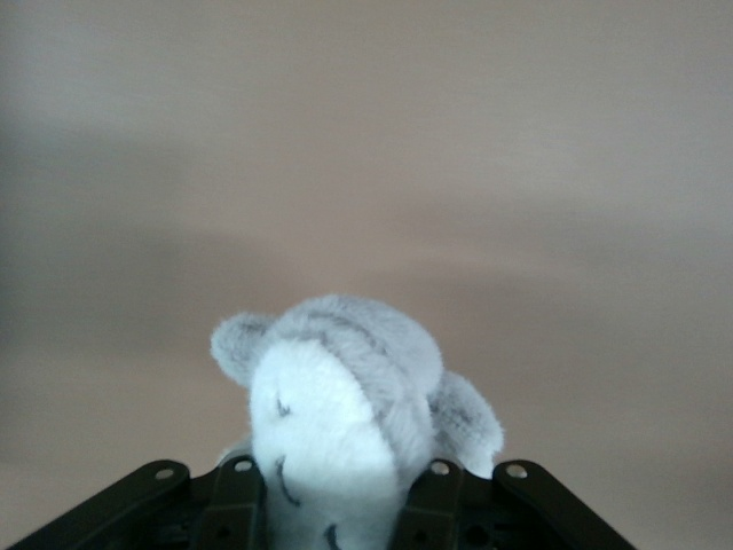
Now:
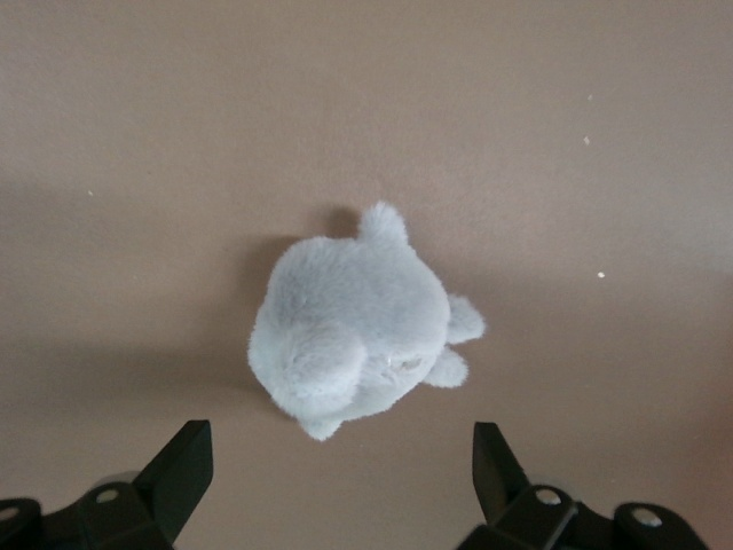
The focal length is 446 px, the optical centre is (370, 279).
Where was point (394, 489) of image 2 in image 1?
[603, 442]
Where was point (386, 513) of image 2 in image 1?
[595, 458]
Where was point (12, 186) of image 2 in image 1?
[393, 248]
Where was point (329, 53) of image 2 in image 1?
[587, 145]
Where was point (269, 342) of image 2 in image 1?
moved
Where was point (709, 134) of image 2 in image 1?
out of view
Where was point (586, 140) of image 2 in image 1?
out of view
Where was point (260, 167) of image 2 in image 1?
[535, 227]
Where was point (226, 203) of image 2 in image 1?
[511, 251]
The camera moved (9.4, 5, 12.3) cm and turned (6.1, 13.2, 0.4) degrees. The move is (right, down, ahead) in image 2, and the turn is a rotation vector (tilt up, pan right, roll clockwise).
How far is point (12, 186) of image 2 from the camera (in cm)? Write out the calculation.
Same point in image 1: (393, 248)
Lens distortion: small
With the camera's turn undone = (393, 248) rotated by (-6.1, -13.2, -0.4) degrees = (289, 296)
Disparity in x = 289 - 12 = 277 px
Pixels from centre = 289 - 370 = -81 px
Depth = (focal length * move right - pixels from centre * move ahead) / disparity = (446 * 9.4 - (-81) * 12.3) / 277 = (4192.4 - (-996.3)) / 277 = 5188.7 / 277 = 18.7 cm
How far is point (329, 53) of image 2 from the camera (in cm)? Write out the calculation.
Same point in image 1: (587, 145)
Lens distortion: small
With the camera's turn undone = (587, 145) rotated by (-6.1, -13.2, -0.4) degrees = (467, 203)
Disparity in y = 203 - 53 = 150 px
Pixels from centre = 203 - 279 = -76 px
Depth = (focal length * move down - pixels from centre * move ahead) / disparity = (446 * 5 - (-76) * 12.3) / 150 = (2230 - (-934.8)) / 150 = 3164.8 / 150 = 21.1 cm
